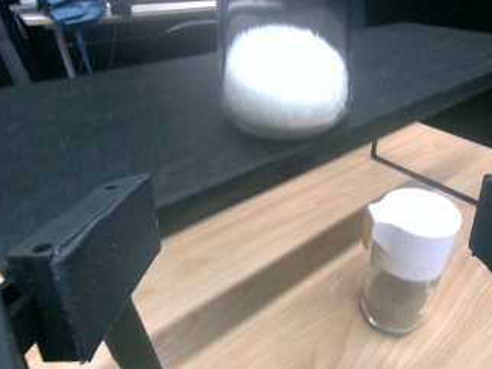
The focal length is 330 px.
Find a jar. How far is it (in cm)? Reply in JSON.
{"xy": [283, 37], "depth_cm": 13.0}
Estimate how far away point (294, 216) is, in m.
0.387
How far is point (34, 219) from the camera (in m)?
0.097
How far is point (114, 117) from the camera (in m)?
0.178
